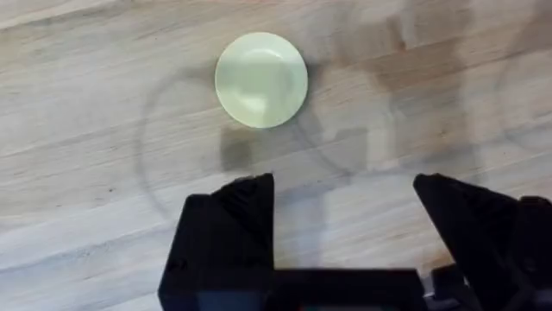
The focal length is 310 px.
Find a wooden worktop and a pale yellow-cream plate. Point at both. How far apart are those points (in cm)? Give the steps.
Wooden worktop: pixel (78, 139), depth ≈ 38.9 cm
Pale yellow-cream plate: pixel (260, 79), depth ≈ 39.2 cm
Gap across the image ≈ 23.7 cm
Depth gap = 39.2 - 38.9 = 0.3 cm
Straight-line distance = √(gap across the image² + depth gap²) = √(23.7² + 0.3²) = 23.7 cm
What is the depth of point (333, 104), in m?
0.41
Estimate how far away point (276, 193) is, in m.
0.42
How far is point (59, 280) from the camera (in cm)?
41.7
